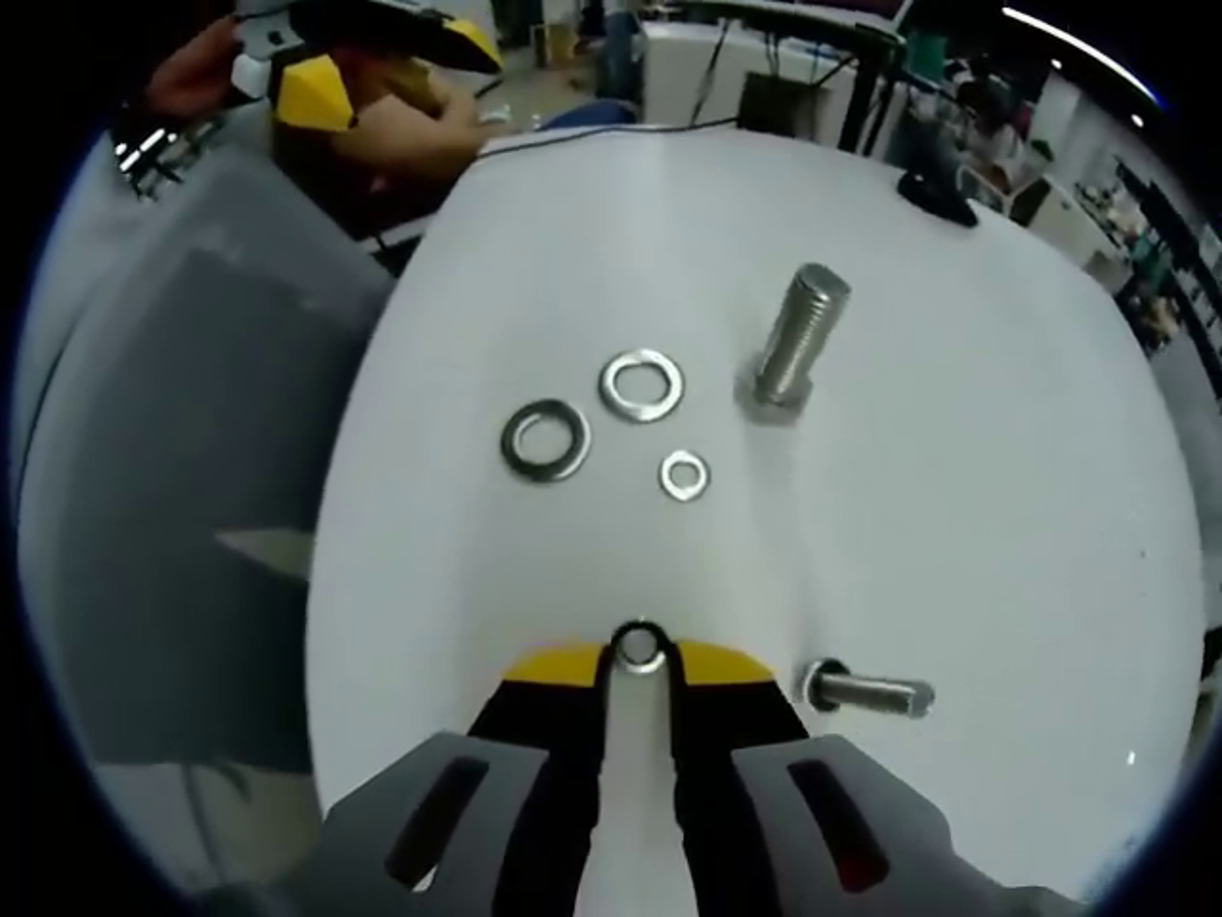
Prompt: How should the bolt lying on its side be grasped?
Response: Across its shaft, with a gentle pinch.

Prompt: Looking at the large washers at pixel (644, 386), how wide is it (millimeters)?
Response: 36 millimetres

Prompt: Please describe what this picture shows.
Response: A gripper with yellow and black fingertips holds a small metal ring above a white table on which metal washers and bolts are laid out, with a cluttered room in the background.

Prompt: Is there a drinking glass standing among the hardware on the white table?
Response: No, there is no drinking glass among the hardware.

